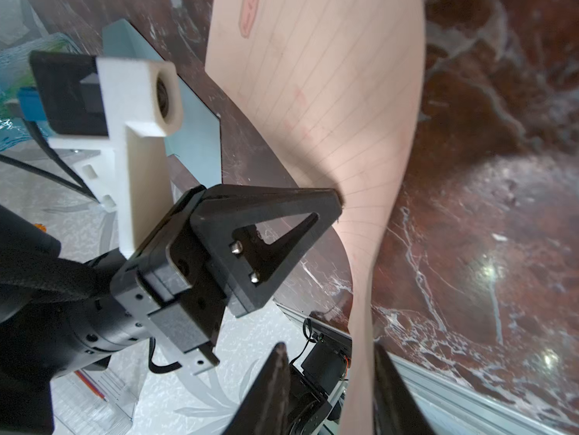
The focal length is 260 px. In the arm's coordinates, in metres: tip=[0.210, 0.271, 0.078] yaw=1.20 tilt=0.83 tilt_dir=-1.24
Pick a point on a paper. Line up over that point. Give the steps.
Paper: at (315, 55)
Where the gripper would land: (423, 216)
Error right in the image ≈ -0.067 m
Error up in the image ≈ 0.050 m
Image right, in the arm's axes = (cos(yaw), sin(yaw)) = (cos(1.20), sin(1.20)) = (0.362, 0.932)
Image up, in the arm's axes = (-sin(yaw), cos(yaw)) = (-0.932, 0.362)
Move = error right * image right + error up * image up = -0.067 * (0.362, 0.932) + 0.050 * (-0.932, 0.362) = (-0.071, -0.044) m
Target = tip + move = (0.210, 0.271) + (-0.071, -0.044) = (0.139, 0.227) m
Length of the move = sqrt((-0.071)^2 + (-0.044)^2) = 0.084 m
Lined up to begin with (within 0.02 m)? 0.084 >= 0.02, so no
